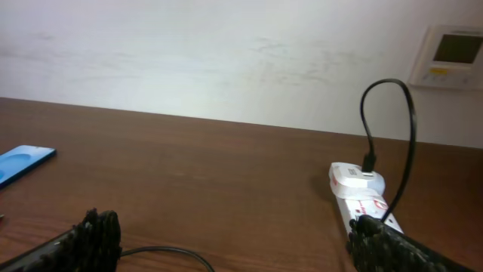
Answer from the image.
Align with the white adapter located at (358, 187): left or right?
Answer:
Right
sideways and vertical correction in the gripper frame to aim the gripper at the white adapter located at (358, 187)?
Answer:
Right by 16.6 cm, down by 13.8 cm
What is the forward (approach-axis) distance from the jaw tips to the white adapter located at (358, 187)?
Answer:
Around 21.1 cm
